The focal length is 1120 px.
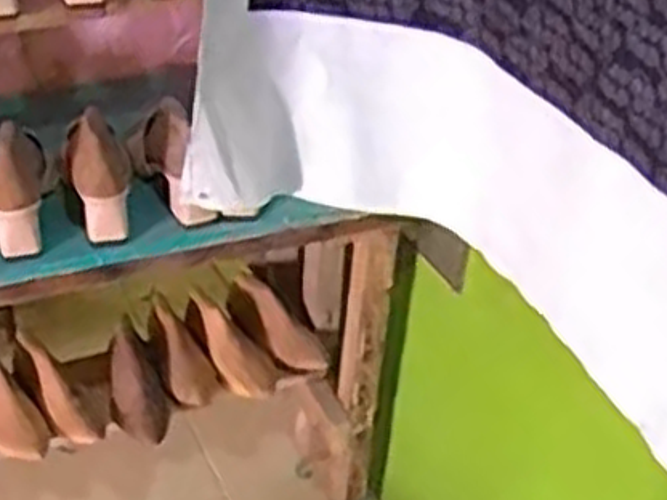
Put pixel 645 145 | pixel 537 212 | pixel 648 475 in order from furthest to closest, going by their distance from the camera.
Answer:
pixel 648 475, pixel 537 212, pixel 645 145

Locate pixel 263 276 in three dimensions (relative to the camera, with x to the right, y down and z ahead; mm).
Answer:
(-118, 45, 1888)

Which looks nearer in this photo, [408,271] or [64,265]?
[64,265]

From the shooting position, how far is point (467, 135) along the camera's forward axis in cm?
134.6

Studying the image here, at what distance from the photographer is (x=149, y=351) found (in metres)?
1.740

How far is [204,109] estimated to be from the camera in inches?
49.70

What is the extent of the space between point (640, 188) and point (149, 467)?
1020mm

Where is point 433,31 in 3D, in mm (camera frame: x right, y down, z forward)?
(112, -249, 1308)

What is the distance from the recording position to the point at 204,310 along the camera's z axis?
5.606 ft

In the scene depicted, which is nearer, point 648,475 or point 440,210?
point 440,210

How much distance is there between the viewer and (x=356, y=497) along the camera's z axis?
174.9 cm

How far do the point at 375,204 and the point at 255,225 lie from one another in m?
0.152

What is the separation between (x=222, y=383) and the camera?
1.688 metres

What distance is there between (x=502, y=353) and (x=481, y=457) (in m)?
0.188

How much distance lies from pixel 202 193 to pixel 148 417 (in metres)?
0.458

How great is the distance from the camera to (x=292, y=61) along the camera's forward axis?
1.331 meters

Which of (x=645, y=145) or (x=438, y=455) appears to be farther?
(x=438, y=455)

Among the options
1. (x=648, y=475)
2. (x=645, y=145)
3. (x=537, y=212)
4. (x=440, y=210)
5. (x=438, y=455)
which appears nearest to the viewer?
(x=645, y=145)

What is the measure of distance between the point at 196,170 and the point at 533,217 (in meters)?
0.375

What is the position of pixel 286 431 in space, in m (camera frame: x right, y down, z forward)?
(-0.081, 0.310, 1.897)

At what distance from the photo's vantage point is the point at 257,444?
191.6 centimetres

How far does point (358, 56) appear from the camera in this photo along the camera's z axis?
1338mm

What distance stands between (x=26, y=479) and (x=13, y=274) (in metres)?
0.654
